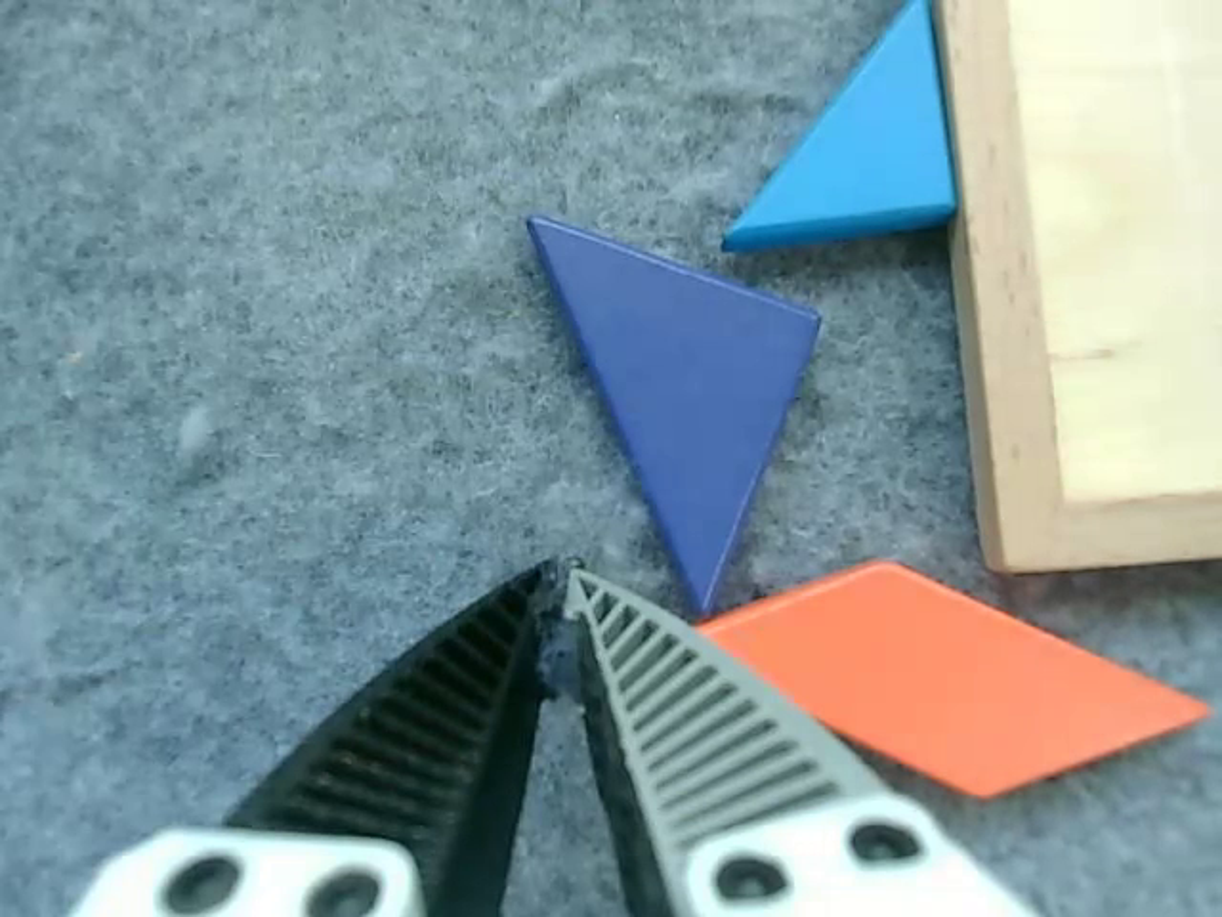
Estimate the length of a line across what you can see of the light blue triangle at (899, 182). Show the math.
Real size ≈ 2.4 cm
Opposite edges: (819, 119), (946, 219)
Size in pixels = √((946 - 819)² + (219 - 119)²) = 162 px
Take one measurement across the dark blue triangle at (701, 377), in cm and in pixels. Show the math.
Real size ≈ 3.3 cm
Opposite edges: (611, 418), (817, 326)
Size in pixels = √((817 - 611)² + (418 - 326)²) = 226 px
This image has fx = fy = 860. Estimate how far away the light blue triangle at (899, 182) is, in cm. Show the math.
Depth = focal length · real size / size in pixels = 860 · 2.4 / 162 = 12.7 cm
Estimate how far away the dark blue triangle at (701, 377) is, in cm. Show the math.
Depth = focal length · real size / size in pixels = 860 · 3.3 / 226 = 12.6 cm
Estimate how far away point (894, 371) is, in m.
0.133
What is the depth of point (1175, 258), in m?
0.128
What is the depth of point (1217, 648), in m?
0.127
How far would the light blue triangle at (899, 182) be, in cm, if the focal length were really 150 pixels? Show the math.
Depth = focal length · real size / size in pixels = 150 · 2.4 / 162 = 2.2 cm
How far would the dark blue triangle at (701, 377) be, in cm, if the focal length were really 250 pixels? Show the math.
Depth = focal length · real size / size in pixels = 250 · 3.3 / 226 = 3.7 cm
